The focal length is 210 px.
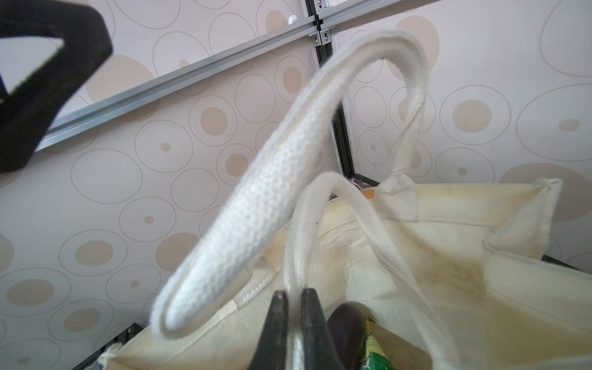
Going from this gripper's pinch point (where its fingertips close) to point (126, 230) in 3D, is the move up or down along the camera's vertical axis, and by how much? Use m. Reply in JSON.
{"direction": "down", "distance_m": 0.044}

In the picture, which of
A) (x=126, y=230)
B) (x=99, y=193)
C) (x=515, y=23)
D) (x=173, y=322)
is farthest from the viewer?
(x=126, y=230)

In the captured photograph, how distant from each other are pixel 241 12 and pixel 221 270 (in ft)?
1.717

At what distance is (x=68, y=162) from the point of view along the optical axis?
36.1 centimetres

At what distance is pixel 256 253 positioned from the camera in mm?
59

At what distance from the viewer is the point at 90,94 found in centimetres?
34.9

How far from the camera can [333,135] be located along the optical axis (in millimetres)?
671

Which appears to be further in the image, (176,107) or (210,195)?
(210,195)

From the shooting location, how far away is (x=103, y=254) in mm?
433

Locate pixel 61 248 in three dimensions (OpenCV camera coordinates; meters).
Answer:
(-0.447, 0.116, 0.393)

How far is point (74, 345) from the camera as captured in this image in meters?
0.457

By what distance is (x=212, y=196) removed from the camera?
0.520m

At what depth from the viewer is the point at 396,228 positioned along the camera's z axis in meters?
0.197

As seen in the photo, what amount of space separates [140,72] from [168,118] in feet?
0.271

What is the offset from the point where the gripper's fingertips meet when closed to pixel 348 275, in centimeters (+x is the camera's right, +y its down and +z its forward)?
(6.4, 5.3, 15.3)

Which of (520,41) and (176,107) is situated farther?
(176,107)

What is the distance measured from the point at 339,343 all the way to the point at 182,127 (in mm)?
450

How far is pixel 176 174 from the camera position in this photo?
18.09 inches

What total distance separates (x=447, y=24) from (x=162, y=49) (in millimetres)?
491

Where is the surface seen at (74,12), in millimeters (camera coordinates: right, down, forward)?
(-80, -58, 75)

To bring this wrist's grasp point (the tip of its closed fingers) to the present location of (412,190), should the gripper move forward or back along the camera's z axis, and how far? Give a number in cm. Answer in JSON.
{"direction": "forward", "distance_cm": 8.7}

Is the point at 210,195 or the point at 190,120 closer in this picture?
the point at 190,120

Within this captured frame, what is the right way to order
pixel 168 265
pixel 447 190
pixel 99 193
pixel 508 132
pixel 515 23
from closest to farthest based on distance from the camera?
pixel 447 190 < pixel 515 23 < pixel 508 132 < pixel 99 193 < pixel 168 265

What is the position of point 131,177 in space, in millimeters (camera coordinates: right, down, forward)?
(-332, -11, 416)

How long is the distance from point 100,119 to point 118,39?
5.08 inches

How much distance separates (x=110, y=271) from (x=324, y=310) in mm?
484

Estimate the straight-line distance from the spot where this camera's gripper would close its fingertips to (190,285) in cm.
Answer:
4.9
